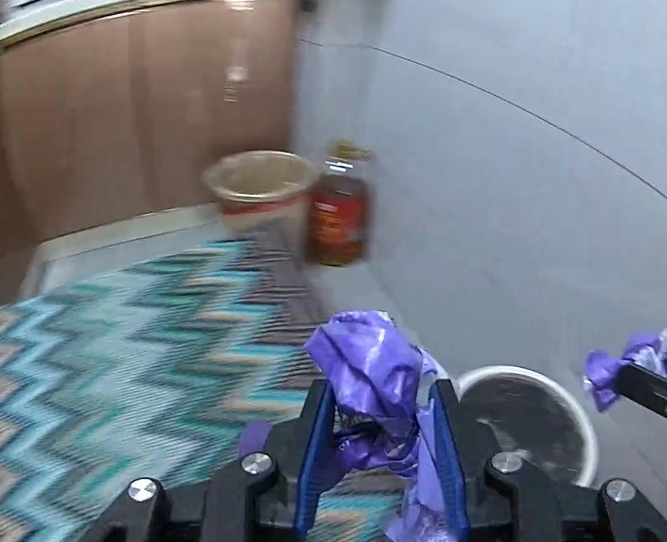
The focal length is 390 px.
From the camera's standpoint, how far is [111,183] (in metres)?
1.03

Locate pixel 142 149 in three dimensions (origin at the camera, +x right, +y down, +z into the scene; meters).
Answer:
(-0.577, -0.360, 1.011)

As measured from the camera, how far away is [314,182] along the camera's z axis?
96.2cm

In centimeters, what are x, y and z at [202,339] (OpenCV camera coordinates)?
(-10.9, 5.4, 30.1)

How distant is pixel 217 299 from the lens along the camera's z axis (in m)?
0.33

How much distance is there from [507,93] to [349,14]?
0.52m

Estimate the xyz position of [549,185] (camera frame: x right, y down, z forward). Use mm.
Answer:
(309, -129, 486)

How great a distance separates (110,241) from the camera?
1.13 m

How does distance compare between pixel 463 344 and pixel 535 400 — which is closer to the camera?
pixel 535 400

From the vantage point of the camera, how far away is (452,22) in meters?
0.59

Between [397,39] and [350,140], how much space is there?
0.34 m

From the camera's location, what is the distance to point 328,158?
1.01 meters

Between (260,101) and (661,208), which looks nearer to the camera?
(661,208)

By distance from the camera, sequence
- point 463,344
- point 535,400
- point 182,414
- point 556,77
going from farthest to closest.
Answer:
1. point 463,344
2. point 535,400
3. point 556,77
4. point 182,414

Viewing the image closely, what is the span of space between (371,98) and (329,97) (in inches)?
4.30

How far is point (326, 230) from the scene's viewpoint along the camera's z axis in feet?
3.49

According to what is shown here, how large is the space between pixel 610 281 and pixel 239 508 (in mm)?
520

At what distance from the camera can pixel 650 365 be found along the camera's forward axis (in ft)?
0.51

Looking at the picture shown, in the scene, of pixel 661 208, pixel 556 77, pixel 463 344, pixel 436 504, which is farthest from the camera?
pixel 463 344

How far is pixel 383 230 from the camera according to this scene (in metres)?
1.03

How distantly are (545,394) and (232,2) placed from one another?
1.15m

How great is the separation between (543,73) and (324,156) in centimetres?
68.0

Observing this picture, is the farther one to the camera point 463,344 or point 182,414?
point 463,344
